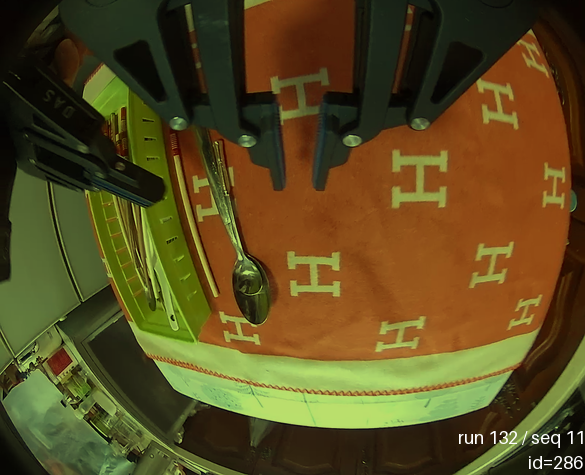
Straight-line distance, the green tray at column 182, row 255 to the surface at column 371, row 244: 0.18 m.
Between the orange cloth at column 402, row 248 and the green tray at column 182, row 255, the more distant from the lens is the green tray.
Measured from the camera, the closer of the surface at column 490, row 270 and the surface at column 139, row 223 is the surface at column 490, row 270.
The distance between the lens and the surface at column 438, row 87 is 0.05 m.
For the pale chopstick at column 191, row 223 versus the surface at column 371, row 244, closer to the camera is the surface at column 371, row 244.
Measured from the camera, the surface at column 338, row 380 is 0.23 m away.
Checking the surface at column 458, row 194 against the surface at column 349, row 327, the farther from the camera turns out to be the surface at column 349, row 327.
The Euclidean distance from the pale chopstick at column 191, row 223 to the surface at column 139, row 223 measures 0.07 m.
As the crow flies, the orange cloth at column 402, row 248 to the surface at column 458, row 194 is 0.07 m.
